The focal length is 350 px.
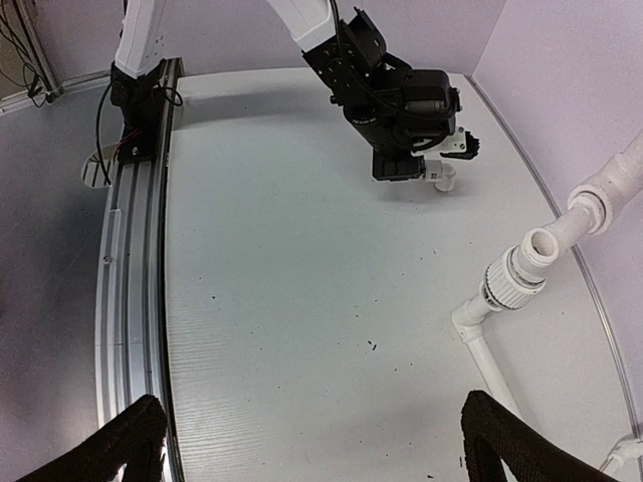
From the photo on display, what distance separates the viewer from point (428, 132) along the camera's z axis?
355 mm

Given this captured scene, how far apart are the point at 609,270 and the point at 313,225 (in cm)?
56.5

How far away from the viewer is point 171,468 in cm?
31.5

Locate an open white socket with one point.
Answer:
[532,251]

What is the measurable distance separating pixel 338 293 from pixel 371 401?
0.147 m

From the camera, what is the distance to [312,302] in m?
0.444

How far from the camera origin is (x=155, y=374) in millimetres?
365

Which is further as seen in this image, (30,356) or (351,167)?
(351,167)

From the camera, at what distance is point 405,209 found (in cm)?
53.5

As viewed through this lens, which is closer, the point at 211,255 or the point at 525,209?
the point at 211,255

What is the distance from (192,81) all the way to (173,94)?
2.75 inches

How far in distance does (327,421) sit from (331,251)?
22.8 cm

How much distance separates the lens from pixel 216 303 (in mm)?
429

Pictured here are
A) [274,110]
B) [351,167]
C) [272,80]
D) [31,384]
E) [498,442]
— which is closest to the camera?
[498,442]

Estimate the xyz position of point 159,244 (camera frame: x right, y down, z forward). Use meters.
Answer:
(-0.218, 0.004, 0.455)

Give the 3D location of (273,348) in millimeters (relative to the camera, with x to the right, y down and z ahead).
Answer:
(-49, 131, 409)

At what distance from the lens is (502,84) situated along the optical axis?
2.357 ft

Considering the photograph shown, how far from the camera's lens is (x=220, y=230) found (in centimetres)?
48.1
